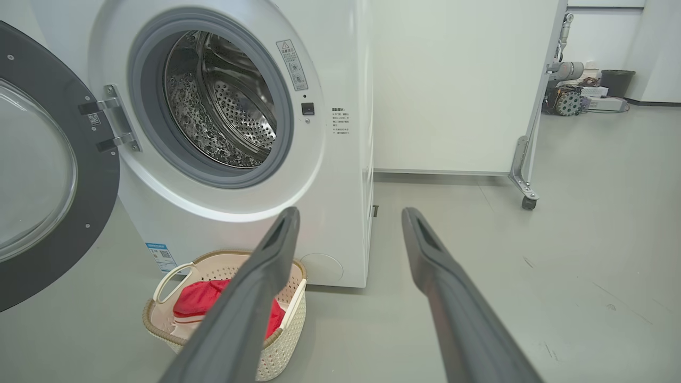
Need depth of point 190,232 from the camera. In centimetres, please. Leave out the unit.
63.3
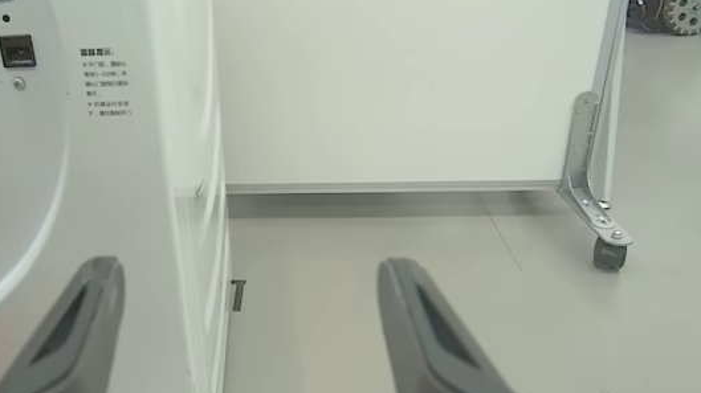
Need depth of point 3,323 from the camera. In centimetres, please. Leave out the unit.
46.2
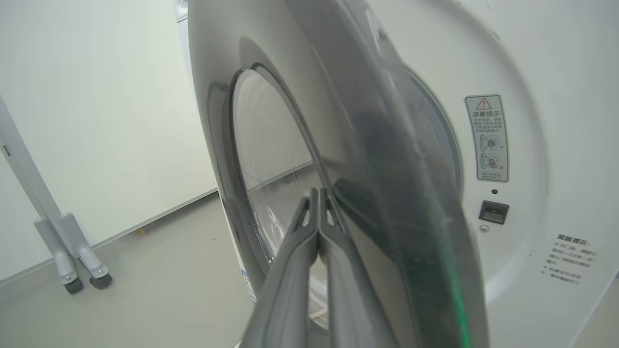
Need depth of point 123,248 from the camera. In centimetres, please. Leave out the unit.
102.8
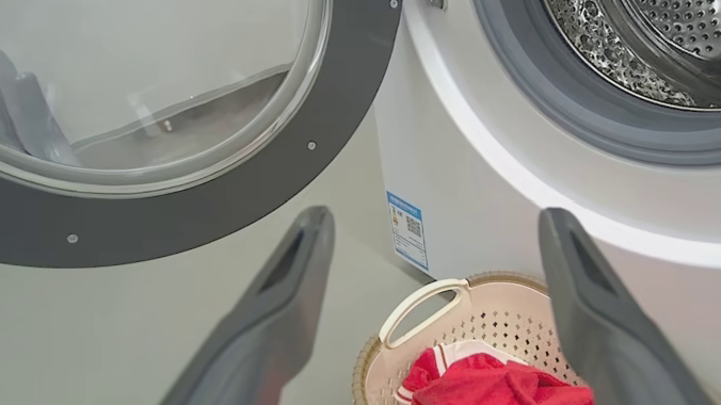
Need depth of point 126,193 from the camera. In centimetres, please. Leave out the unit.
41.8
